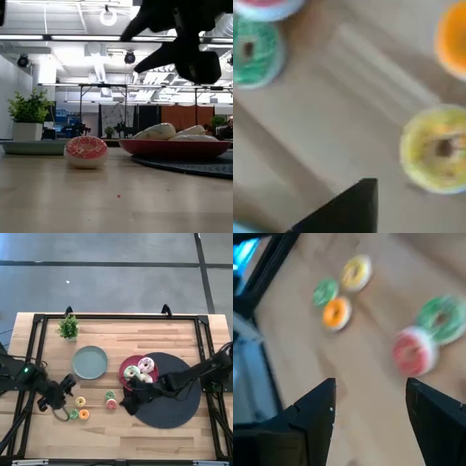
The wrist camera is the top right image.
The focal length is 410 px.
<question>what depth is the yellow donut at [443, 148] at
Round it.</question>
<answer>21 centimeters</answer>
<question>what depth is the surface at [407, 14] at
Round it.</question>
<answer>24 centimeters</answer>
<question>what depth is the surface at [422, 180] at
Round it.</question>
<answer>22 centimeters</answer>
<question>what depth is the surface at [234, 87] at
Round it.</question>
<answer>30 centimeters</answer>
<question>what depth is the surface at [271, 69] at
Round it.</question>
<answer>27 centimeters</answer>
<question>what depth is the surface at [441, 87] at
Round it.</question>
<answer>23 centimeters</answer>
